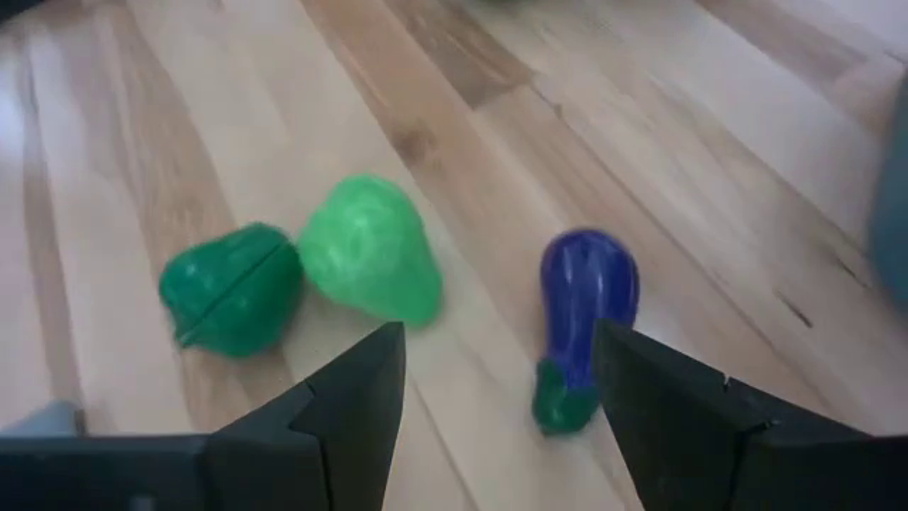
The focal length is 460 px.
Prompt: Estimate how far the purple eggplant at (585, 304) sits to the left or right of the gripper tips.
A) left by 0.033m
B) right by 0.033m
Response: B)

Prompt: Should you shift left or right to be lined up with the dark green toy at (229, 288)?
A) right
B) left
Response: B)

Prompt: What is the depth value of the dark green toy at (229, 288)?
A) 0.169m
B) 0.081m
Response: A)

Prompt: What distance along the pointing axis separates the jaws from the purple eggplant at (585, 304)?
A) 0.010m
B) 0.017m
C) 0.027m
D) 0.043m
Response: D)

